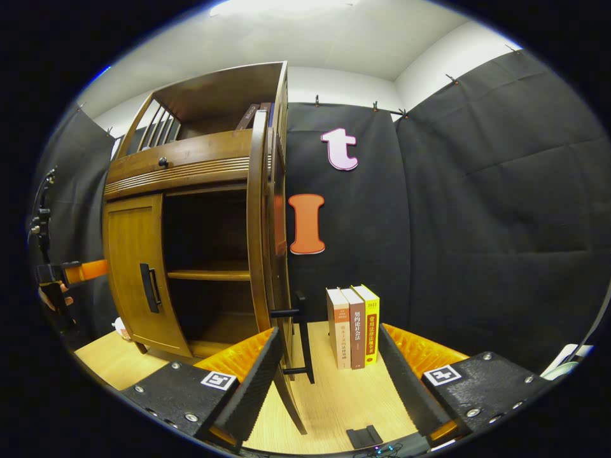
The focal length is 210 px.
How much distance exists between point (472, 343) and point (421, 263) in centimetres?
56.4

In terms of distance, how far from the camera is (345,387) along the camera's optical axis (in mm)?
414

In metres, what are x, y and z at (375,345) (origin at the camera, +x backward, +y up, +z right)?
(-0.507, -0.411, 0.206)

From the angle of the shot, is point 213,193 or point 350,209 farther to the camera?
point 350,209

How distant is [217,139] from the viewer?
17.57 inches

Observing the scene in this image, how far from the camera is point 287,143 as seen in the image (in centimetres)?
103.8

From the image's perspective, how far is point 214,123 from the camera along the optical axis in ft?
2.83

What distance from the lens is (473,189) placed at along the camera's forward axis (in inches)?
25.09

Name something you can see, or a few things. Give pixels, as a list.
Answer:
- light wooden table (337, 401)

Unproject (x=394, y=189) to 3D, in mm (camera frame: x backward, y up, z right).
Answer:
(-1039, 256, 490)

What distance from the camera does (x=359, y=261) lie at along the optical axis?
100.8 centimetres

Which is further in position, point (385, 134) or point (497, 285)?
point (385, 134)

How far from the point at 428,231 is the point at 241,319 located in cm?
102.2

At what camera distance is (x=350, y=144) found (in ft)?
3.50

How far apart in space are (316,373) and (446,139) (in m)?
1.28

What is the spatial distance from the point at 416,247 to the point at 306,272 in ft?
1.98

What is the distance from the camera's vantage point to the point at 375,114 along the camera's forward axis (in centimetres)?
111.9

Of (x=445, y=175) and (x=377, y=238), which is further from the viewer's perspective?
(x=377, y=238)
